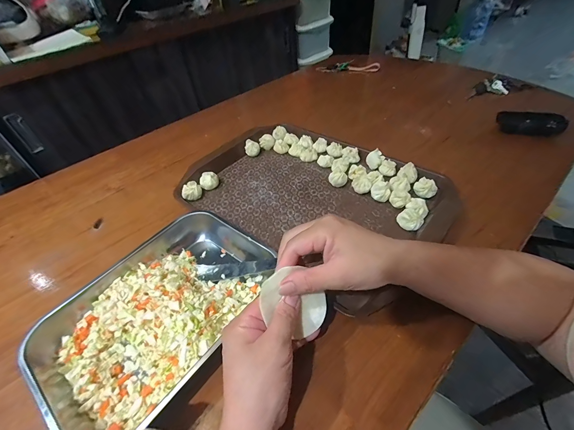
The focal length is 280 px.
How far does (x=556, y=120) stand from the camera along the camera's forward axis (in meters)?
0.568

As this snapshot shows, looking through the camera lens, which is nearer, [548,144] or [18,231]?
[18,231]

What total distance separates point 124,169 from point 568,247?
1.153 metres

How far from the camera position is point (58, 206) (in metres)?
0.515

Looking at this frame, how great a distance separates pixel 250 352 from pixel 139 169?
0.497 m

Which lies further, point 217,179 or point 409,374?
point 217,179

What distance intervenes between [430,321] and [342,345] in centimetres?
10.3

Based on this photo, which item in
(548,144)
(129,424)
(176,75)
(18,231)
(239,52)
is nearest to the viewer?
(129,424)

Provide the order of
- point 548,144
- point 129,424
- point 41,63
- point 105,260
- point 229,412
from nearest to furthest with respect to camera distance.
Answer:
point 229,412 < point 129,424 < point 105,260 < point 548,144 < point 41,63

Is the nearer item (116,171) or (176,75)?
(116,171)

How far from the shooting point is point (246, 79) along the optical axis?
61.96 inches

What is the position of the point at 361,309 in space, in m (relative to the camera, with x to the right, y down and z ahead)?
(0.086, 0.108, 0.321)

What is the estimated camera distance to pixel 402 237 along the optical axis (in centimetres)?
40.3

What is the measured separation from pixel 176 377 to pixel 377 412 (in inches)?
7.73

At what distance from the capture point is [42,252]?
0.439m

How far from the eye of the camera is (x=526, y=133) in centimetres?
58.5

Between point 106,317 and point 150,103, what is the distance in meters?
1.239

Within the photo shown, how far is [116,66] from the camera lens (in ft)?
3.768

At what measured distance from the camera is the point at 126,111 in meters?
1.242

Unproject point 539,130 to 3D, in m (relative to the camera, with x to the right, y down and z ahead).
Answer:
(0.524, -0.175, 0.578)

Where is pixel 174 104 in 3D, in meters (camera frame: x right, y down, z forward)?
(-0.555, -0.548, 1.380)

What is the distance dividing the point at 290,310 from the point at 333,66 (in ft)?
2.903

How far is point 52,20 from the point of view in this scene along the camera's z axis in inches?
43.65
